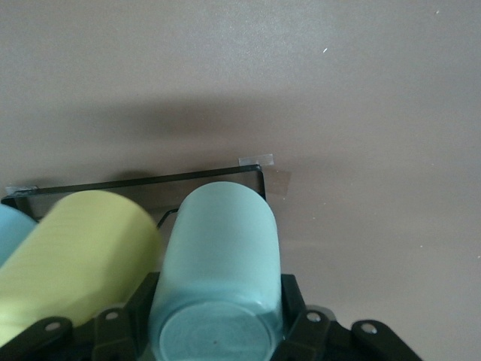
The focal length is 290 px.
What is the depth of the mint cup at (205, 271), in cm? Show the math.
Real size ≈ 5.9 cm
Opposite edges: (161, 271), (280, 271)
Apparent size = 280 - 161 = 119 px
Depth = focal length * real size / apparent size = 290 * 5.9 / 119 = 14.4 cm
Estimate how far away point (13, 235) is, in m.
0.165
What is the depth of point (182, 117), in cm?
24.3
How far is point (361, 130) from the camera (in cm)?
25.4
